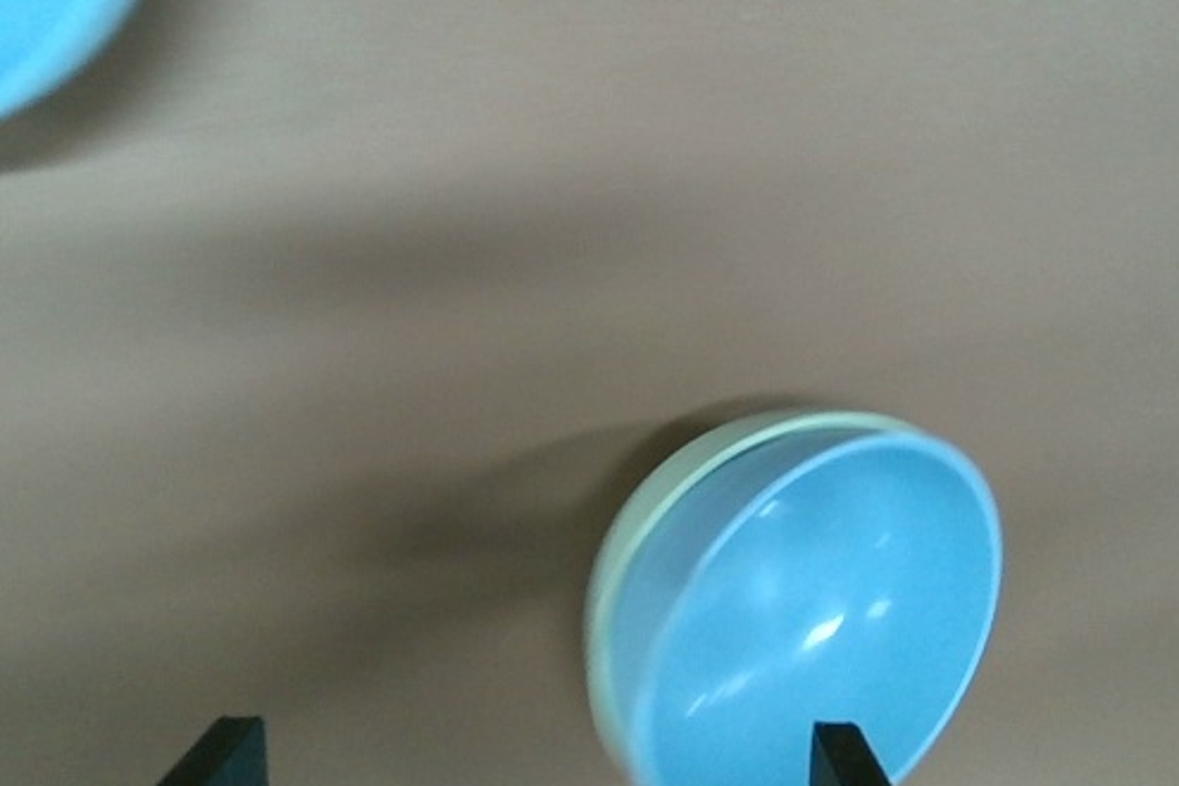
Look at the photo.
Query: In the real world, how wide is the blue bowl @ (818, 584)? Say it as you would aloud.
Result: fourteen centimetres
Query: distance from camera to the blue bowl @ (818, 584)? Say it as you would aloud.
Result: thirty-two centimetres
